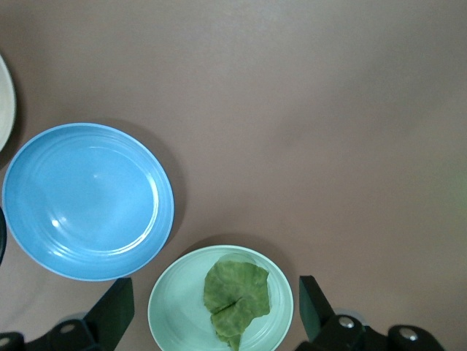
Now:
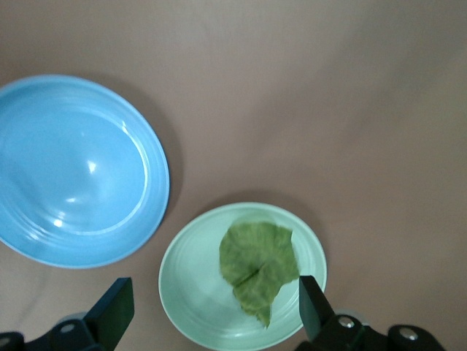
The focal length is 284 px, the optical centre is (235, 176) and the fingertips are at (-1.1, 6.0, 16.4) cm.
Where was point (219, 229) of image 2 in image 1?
[207, 262]
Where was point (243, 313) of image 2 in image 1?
[216, 338]
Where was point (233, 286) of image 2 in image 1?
[211, 313]
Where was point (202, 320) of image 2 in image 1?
[180, 340]
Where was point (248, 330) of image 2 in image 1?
out of view
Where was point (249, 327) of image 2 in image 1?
out of view
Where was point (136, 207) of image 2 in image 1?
[141, 234]
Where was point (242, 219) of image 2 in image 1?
[228, 257]
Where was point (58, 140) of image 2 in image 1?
[82, 171]
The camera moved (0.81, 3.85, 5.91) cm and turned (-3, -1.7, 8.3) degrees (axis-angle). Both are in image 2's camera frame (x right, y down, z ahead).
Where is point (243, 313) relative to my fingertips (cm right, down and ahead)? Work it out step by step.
In image 1: (216, 338)
Lens distortion: small
With the camera's turn undone = (216, 338) rotated by (3, 1.7, -8.3) degrees = (247, 319)
Shift in y = 319 - 313 = 6 px, too small to triangulate
Depth: about 36.2 cm
Right of the camera = (x - centre x) * depth / focal length = (243 - 235) * 36.2 / 284 = 1.0 cm
Down from the camera = (y - centre y) * depth / focal length = (313 - 176) * 36.2 / 284 = 17.5 cm
From the fingertips = (right, down, depth) - fingertips = (1.0, 17.5, 36.2) - (-1.1, 6.0, 16.4) = (2.1, 11.5, 19.8) cm
Between the fingers? no
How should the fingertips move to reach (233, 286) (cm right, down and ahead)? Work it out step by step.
In image 1: (211, 313)
Lens distortion: small, but the parallax is too slight for a reliable depth
Depth: about 34.7 cm
Right of the camera = (x - centre x) * depth / focal length = (233 - 235) * 34.7 / 284 = -0.2 cm
Down from the camera = (y - centre y) * depth / focal length = (286 - 176) * 34.7 / 284 = 13.4 cm
From the fingertips = (right, down, depth) - fingertips = (-0.2, 13.4, 34.7) - (-1.1, 6.0, 16.4) = (0.9, 7.4, 18.3) cm
Between the fingers? no
